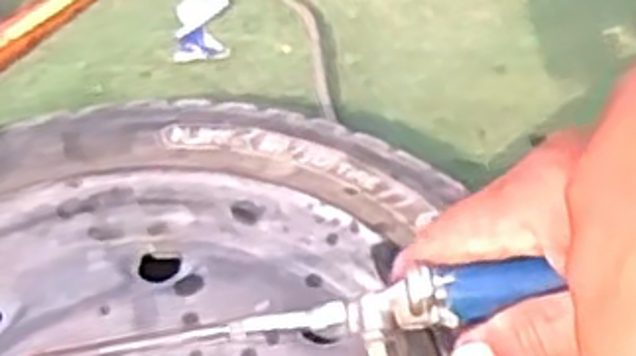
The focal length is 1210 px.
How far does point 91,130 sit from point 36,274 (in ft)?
0.26

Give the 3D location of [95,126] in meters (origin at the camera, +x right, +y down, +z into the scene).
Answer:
(-0.116, -0.026, 0.640)

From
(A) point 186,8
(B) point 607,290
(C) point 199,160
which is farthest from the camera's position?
(A) point 186,8

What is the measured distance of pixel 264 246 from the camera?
0.61 meters

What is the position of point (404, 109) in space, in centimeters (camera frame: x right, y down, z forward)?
(5.4, -4.3, 76.3)

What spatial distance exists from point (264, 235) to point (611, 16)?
13.52 inches

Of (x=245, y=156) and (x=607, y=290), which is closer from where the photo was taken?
(x=607, y=290)

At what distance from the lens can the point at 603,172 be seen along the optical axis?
0.919 ft

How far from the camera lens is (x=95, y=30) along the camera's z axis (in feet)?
2.74

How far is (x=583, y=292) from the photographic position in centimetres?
27.8

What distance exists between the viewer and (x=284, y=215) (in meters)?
0.61

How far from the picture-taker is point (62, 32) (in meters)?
0.83

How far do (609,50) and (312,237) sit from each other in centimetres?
30.5

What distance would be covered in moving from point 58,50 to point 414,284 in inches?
18.31

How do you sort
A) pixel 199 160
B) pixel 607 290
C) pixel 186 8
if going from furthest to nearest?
pixel 186 8 > pixel 199 160 > pixel 607 290

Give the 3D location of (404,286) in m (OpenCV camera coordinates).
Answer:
(0.031, 0.038, 0.427)

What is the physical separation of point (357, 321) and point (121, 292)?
0.628ft

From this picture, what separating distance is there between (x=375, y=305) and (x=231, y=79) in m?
0.39

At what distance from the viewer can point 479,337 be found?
42.0 centimetres

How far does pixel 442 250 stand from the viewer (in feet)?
1.37

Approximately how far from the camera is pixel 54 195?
2.030ft
